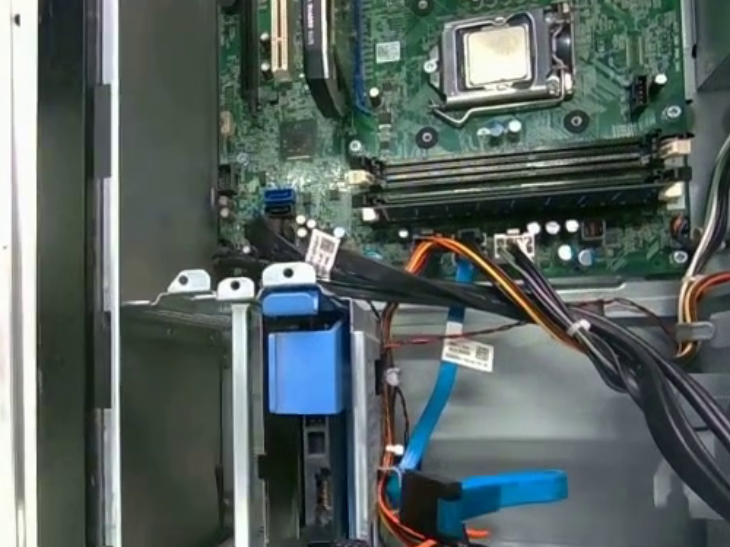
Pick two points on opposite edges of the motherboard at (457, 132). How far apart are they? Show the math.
True size ≈ 24.6 cm
Endpoints: (219, 132), (688, 132)
Size in the image = 688 − 219 = 469 px
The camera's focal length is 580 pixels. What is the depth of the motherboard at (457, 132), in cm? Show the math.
Distance = focal length × true size ÷ size in the image = 580 × 24.6 ÷ 469 = 30.4 cm
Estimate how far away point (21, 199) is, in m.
0.405
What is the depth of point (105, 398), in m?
0.189
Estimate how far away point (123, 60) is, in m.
0.198
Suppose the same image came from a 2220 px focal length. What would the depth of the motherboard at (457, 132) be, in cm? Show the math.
Distance = focal length × true size ÷ size in the image = 2220 × 24.6 ÷ 469 = 116.4 cm
